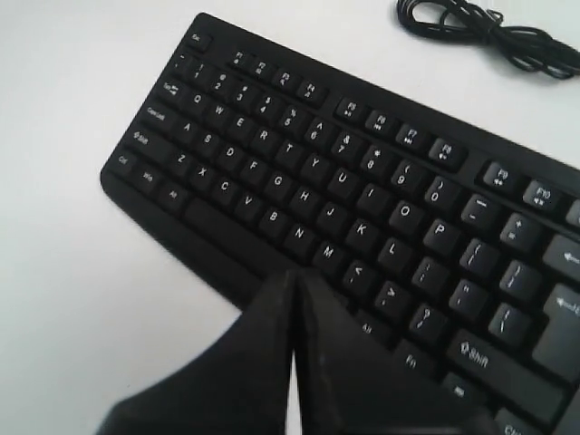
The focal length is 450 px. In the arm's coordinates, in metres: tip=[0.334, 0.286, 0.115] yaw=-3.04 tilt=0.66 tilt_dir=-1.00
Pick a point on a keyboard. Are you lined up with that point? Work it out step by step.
Keyboard: at (299, 171)
Where the gripper would land if lowered vertically: (363, 313)
Error right in the image ≈ -0.035 m
Error up in the image ≈ 0.079 m
Image right, in the arm's axes = (cos(yaw), sin(yaw)) = (cos(-3.04), sin(-3.04)) = (-0.995, -0.101)
Image up, in the arm's axes = (-sin(yaw), cos(yaw)) = (0.101, -0.995)
Move = error right * image right + error up * image up = -0.035 * (-0.995, -0.101) + 0.079 * (0.101, -0.995) = (0.043, -0.075) m
Target = tip + move = (0.334, 0.286) + (0.043, -0.075) = (0.377, 0.211) m
Distance to move = sqrt(0.043^2 + (-0.075)^2) = 0.086 m
Lined up (within 0.02 m)? 0.086 >= 0.02, so no
